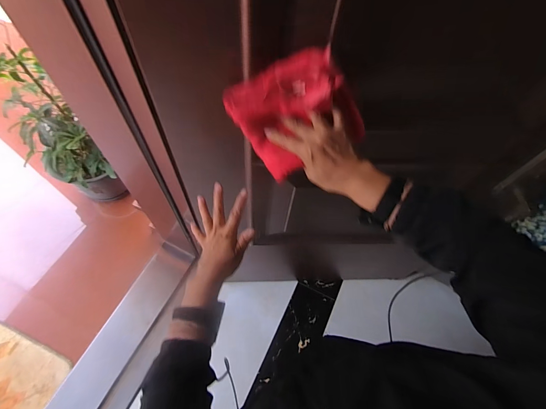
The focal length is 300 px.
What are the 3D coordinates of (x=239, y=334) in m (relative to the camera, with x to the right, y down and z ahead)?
(-0.149, 0.581, 1.344)

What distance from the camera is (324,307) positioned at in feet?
4.680

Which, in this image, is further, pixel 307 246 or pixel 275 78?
pixel 307 246

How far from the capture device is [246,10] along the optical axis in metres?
0.341

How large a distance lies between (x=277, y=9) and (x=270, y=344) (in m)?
1.276

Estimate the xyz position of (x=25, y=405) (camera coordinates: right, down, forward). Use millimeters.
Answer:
(-975, 795, 1186)

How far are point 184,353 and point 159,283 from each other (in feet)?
3.760

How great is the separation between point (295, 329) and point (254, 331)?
18.7cm

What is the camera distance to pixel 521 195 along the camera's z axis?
662 mm

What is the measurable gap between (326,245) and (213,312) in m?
1.063

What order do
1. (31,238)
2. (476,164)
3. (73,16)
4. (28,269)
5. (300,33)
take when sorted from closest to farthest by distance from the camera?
(300,33)
(73,16)
(476,164)
(28,269)
(31,238)

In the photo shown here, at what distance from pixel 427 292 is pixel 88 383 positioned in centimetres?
132.4

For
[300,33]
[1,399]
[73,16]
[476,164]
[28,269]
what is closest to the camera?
[300,33]

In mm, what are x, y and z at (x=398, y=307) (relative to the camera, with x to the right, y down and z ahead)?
(324, 264, 773)

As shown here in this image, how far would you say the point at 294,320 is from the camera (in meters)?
1.390

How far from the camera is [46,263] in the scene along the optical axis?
1.829 metres

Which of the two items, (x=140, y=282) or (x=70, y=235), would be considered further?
(x=70, y=235)

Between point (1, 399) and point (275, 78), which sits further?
point (1, 399)

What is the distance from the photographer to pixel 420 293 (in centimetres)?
74.6

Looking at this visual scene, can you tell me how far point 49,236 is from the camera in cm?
203.0

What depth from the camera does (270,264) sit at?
149.9 centimetres

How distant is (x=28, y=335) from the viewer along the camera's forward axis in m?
1.356

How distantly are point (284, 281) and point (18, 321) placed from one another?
1.257 m
